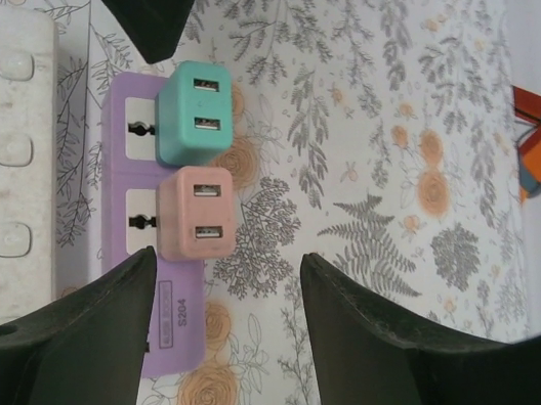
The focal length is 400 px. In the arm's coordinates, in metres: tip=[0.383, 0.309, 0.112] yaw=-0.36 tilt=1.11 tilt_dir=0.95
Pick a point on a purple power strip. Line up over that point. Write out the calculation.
Purple power strip: pixel (176, 330)
Going straight down, the gripper lands at: (202, 263)
Error right in the picture: about 0.005 m, ignoring height (the point only appears left of the landing spot because of the viewpoint)
Error up in the picture: about -0.032 m
Picture right, in the arm's axes = (cos(yaw), sin(yaw)) = (cos(-0.36), sin(-0.36)) = (0.936, -0.352)
Picture up, in the arm's axes = (-sin(yaw), cos(yaw)) = (0.352, 0.936)
Move = error right * picture right + error up * picture up = 0.005 * (0.936, -0.352) + (-0.032) * (0.352, 0.936) = (-0.007, -0.032) m
Goal = tip + move = (0.383, 0.309) + (-0.007, -0.032) = (0.376, 0.277) m
Distance to move = sqrt((-0.007)^2 + (-0.032)^2) = 0.033 m
Lined up before moving (within 0.02 m)? 0.033 >= 0.02, so no
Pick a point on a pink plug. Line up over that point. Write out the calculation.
Pink plug: pixel (197, 223)
Going straight down, the gripper lands at: (202, 263)
Error right in the picture: about -0.003 m
Error up in the picture: about 0.017 m
Picture right, in the arm's axes = (cos(yaw), sin(yaw)) = (cos(-0.36), sin(-0.36)) = (0.936, -0.352)
Picture up, in the arm's axes = (-sin(yaw), cos(yaw)) = (0.352, 0.936)
Move = error right * picture right + error up * picture up = -0.003 * (0.936, -0.352) + 0.017 * (0.352, 0.936) = (0.003, 0.017) m
Goal = tip + move = (0.383, 0.309) + (0.003, 0.017) = (0.386, 0.326) m
Distance to move = sqrt(0.003^2 + 0.017^2) = 0.017 m
Lined up before moving (within 0.02 m)? 0.017 < 0.02, so yes
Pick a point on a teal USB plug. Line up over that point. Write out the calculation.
Teal USB plug: pixel (195, 100)
Going straight down, the gripper lands at: (202, 263)
Error right in the picture: about -0.007 m
Error up in the picture: about 0.071 m
Picture right, in the arm's axes = (cos(yaw), sin(yaw)) = (cos(-0.36), sin(-0.36)) = (0.936, -0.352)
Picture up, in the arm's axes = (-sin(yaw), cos(yaw)) = (0.352, 0.936)
Move = error right * picture right + error up * picture up = -0.007 * (0.936, -0.352) + 0.071 * (0.352, 0.936) = (0.018, 0.069) m
Goal = tip + move = (0.383, 0.309) + (0.018, 0.069) = (0.401, 0.378) m
Distance to move = sqrt(0.018^2 + 0.069^2) = 0.071 m
Lined up before moving (within 0.02 m)? 0.071 >= 0.02, so no
